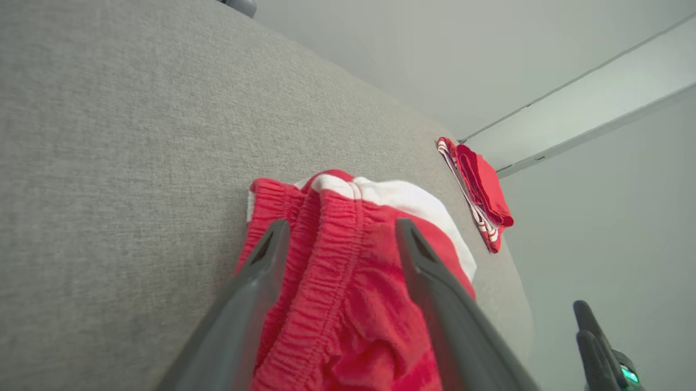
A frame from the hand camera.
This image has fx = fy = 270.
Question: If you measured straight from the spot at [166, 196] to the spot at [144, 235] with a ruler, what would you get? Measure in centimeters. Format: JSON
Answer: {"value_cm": 2}

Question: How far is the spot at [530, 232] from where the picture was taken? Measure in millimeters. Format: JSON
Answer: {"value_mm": 1086}

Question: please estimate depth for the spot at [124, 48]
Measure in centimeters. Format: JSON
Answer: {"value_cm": 14}

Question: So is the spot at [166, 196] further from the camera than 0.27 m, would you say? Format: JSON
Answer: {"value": false}

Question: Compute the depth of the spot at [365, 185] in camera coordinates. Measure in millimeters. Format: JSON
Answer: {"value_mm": 124}

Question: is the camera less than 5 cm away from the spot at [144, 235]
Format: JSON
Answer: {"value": false}

